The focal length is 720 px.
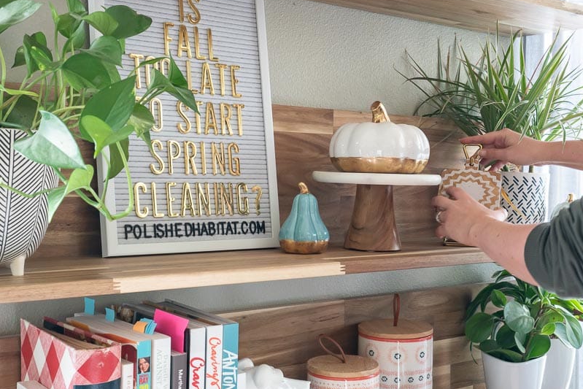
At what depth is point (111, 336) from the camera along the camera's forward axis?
912mm

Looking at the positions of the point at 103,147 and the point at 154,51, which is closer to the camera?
the point at 103,147

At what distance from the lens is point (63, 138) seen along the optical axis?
2.11 ft

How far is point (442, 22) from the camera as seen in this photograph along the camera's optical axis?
1461 mm

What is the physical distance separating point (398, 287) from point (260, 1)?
618 millimetres

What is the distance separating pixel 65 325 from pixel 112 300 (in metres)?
0.17

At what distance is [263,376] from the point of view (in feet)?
3.45

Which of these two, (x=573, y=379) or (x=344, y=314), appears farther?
(x=573, y=379)

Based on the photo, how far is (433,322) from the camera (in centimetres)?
146

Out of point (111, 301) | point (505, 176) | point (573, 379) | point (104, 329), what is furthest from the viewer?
point (573, 379)

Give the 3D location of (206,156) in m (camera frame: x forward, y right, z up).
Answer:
(1.14, -0.13, 0.06)

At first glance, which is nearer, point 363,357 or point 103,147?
point 103,147

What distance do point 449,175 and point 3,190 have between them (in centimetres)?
77

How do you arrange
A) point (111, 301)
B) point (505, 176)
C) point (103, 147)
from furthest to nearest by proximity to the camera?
1. point (505, 176)
2. point (111, 301)
3. point (103, 147)

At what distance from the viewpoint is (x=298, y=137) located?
1.26 metres

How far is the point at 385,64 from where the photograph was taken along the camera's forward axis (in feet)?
4.61

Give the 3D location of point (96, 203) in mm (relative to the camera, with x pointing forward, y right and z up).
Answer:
(733, -193, -10)

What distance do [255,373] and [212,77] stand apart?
463mm

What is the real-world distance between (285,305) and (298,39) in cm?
47

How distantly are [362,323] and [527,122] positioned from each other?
0.48 metres

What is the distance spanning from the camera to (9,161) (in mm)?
807

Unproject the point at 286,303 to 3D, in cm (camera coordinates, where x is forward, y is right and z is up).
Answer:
(127, -1, -19)

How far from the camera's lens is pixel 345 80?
1.35 metres
